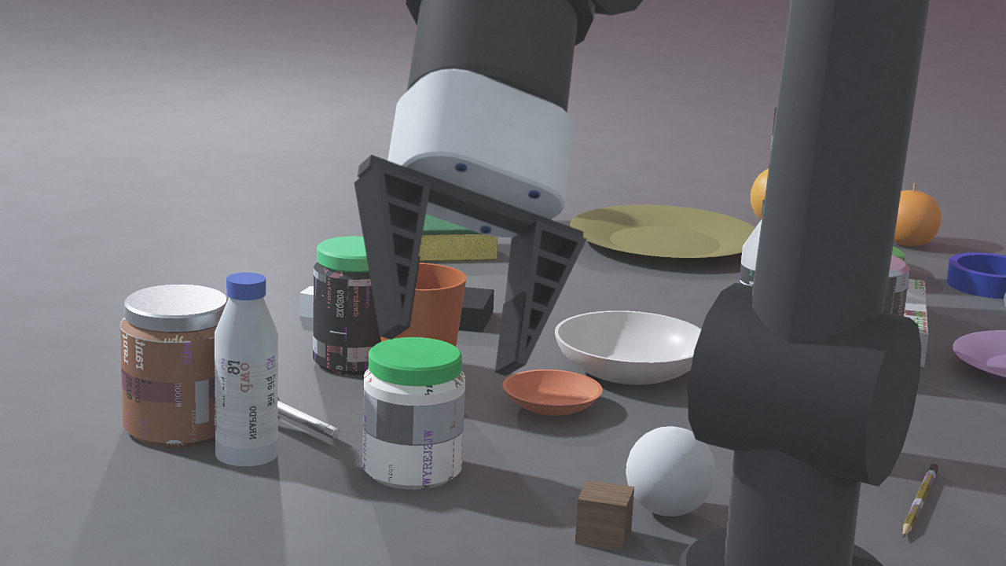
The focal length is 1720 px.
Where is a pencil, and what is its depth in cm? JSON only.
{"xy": [919, 499], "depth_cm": 131.5}
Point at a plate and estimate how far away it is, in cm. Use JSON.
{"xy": [664, 232], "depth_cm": 202.1}
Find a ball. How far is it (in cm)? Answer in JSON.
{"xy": [670, 471], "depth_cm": 124.7}
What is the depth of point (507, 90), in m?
0.702
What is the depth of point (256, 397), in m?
1.322
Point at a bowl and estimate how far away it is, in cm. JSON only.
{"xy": [552, 391], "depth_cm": 150.7}
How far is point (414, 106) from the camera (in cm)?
70.2
